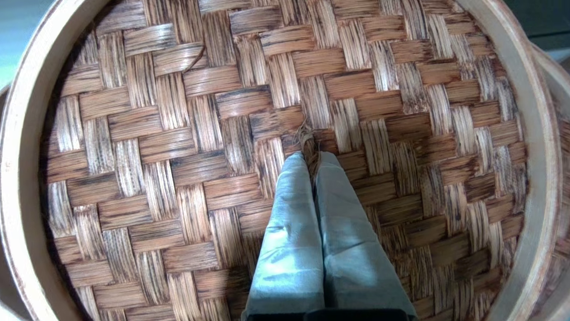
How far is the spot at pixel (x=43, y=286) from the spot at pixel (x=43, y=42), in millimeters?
110

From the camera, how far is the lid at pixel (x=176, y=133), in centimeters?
14.7

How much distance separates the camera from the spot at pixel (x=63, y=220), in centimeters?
14.5

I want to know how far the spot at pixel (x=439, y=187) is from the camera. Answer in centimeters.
15.8

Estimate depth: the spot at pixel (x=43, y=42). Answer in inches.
5.2

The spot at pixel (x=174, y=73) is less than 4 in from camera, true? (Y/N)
N

